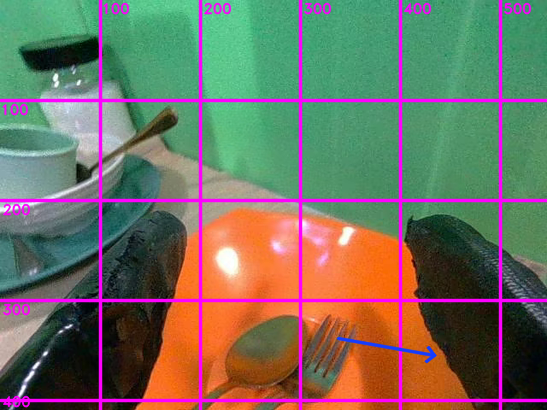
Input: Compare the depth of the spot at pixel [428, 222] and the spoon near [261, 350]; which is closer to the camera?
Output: spot at pixel [428, 222]
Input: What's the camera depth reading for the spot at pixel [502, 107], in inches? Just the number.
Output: 6.9
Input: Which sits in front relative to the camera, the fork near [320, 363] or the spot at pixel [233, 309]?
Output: fork near [320, 363]
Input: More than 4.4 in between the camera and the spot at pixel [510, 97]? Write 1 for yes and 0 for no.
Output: 1
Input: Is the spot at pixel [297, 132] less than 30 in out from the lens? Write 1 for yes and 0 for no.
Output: 1
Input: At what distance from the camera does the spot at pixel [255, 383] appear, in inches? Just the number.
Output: 7.0
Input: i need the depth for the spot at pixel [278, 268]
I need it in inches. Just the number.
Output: 9.0
